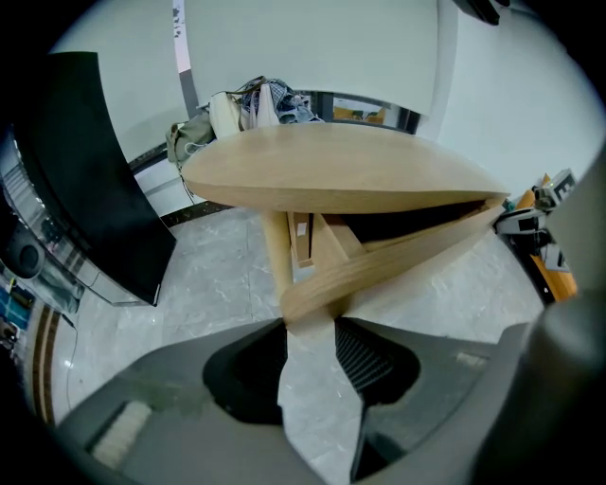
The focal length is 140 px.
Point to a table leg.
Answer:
(277, 251)

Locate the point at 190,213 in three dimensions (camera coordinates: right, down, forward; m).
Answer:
(-0.754, -0.203, 0.772)

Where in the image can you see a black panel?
(96, 170)

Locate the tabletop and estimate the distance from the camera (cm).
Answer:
(340, 170), 8.5 cm

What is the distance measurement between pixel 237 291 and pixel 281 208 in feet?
1.719

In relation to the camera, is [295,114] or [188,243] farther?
[188,243]

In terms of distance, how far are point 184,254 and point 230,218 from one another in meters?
0.329

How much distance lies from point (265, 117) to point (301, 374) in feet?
3.133

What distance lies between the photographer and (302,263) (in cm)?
18.3

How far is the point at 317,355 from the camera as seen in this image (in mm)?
359

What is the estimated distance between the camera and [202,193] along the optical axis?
9.2 cm

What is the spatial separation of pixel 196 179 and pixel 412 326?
0.645 metres

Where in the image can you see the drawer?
(399, 255)

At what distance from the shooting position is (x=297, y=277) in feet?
1.778

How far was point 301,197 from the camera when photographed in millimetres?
73

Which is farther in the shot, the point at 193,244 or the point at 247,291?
the point at 193,244

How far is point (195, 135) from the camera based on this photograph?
1.576 ft

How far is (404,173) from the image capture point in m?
0.088

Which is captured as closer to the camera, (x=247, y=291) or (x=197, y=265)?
(x=247, y=291)

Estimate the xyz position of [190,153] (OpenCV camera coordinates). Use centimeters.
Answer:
(-55.5, -43.7, 50.5)

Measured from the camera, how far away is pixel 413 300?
45.1cm
